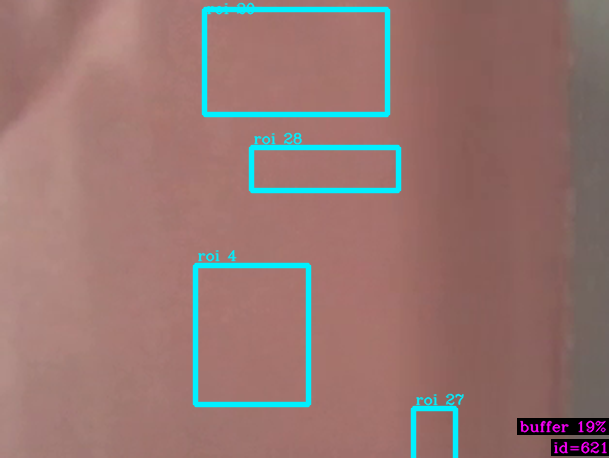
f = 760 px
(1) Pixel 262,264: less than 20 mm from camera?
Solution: No.
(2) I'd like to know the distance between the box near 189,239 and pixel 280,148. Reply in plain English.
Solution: That's roughly 8 mm.
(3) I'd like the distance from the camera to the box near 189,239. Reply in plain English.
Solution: Maybe 48 mm.
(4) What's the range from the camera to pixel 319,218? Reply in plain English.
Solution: Maybe 47 mm.
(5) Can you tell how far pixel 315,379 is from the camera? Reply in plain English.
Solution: It's about 49 mm away.
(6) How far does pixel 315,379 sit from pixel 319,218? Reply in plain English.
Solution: 10 mm or so.
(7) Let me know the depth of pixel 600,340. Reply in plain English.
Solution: Around 136 mm.
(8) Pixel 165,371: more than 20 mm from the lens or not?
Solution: Yes.
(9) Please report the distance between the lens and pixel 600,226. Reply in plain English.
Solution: I'd say 133 mm.
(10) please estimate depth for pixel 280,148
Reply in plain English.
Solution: The depth is 47 mm.
